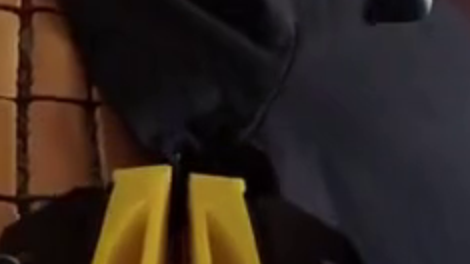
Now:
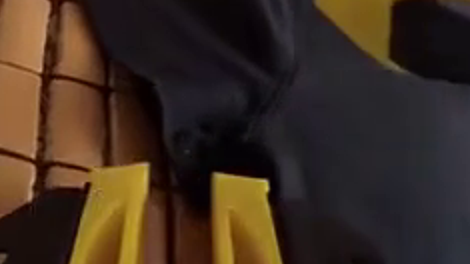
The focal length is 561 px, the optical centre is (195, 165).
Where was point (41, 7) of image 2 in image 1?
[9, 23]
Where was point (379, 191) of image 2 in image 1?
[409, 163]
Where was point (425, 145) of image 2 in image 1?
[456, 101]
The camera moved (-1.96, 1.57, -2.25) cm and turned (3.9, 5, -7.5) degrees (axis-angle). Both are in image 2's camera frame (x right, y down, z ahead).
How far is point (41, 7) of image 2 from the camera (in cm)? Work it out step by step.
In image 1: (9, 23)
Lens distortion: too large to triangulate
Depth by eye: about 23.3 cm
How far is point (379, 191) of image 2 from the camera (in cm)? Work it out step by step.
In image 1: (409, 163)
Lens distortion: too large to triangulate
Depth by eye: about 29.4 cm
